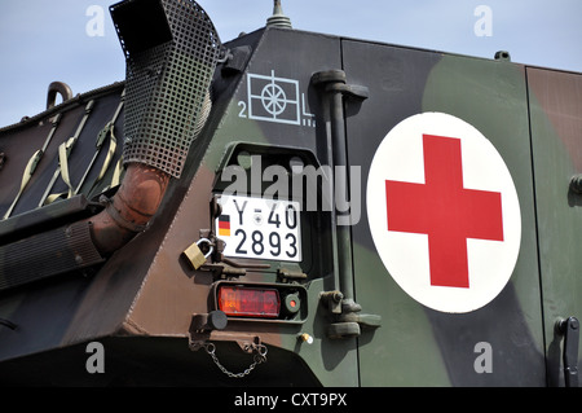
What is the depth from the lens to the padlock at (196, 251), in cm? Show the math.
Edges: (187, 262), (213, 242)
True span across the line of sight ≈ 15.4 cm
Span in pixels = sqrt((213 - 187)^2 + (262 - 242)^2) = 33 px
Focal length ≈ 1280 px
Distance from the camera = focal length * true span / span in pixels = 1280 * 15.4 / 33 = 597.3 cm
